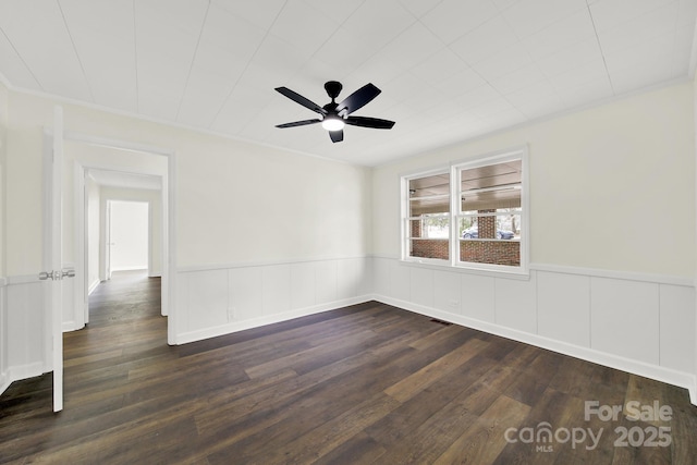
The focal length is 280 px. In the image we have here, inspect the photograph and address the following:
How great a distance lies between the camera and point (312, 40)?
183 cm

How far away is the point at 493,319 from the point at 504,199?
1723mm

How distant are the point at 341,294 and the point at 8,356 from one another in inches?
147

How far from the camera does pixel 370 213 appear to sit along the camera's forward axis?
533 centimetres

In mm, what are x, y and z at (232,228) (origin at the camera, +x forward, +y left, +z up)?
(3652, 1534, 58)

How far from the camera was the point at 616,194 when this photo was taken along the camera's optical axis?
266 cm

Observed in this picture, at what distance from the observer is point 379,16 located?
1.63m

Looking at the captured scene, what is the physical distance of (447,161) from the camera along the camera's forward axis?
4.09 m

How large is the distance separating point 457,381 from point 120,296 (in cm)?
631

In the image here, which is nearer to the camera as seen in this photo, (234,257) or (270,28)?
(270,28)

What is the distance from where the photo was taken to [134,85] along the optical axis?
2391 millimetres

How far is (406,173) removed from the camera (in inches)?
184

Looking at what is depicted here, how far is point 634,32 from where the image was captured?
5.79 ft

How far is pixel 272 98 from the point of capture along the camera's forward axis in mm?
2602

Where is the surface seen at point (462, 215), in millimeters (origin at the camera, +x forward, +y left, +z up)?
(3961, -1632, 250)

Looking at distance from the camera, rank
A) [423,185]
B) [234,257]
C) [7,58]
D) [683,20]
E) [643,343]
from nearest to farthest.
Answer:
[683,20]
[7,58]
[643,343]
[234,257]
[423,185]

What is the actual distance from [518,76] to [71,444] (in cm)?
410

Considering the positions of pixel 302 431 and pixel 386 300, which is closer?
pixel 302 431

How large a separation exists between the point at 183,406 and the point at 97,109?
116 inches

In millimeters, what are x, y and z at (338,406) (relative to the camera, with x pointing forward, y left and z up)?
(2098, 79, -1324)

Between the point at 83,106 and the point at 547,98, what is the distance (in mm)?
4533

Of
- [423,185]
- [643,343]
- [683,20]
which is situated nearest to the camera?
[683,20]

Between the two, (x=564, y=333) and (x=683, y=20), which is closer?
(x=683, y=20)
